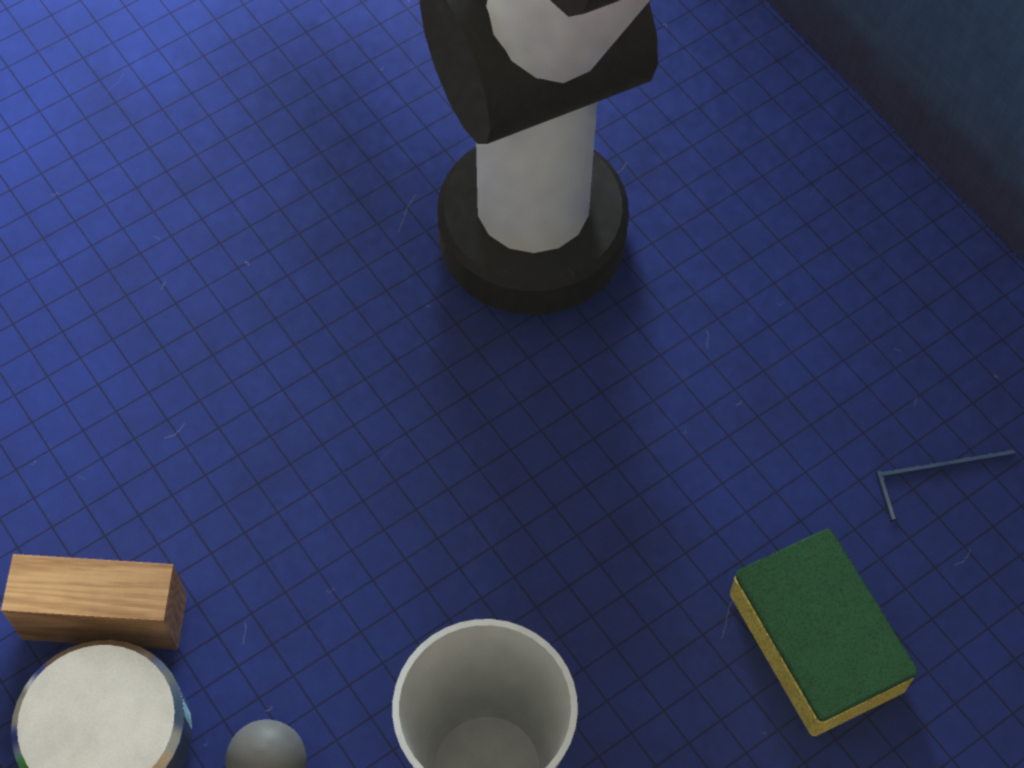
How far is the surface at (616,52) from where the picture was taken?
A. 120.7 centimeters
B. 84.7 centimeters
B.
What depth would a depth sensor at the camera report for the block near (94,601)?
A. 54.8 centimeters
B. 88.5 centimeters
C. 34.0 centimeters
B.
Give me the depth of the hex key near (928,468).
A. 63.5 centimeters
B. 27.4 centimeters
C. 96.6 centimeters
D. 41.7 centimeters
C.
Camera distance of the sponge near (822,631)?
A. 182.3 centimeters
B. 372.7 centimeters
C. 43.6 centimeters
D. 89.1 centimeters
D.
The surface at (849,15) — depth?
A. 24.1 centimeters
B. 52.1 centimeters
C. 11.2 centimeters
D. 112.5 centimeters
D.
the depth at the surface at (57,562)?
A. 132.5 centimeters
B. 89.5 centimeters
B.
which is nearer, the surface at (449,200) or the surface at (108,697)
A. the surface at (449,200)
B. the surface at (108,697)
B.
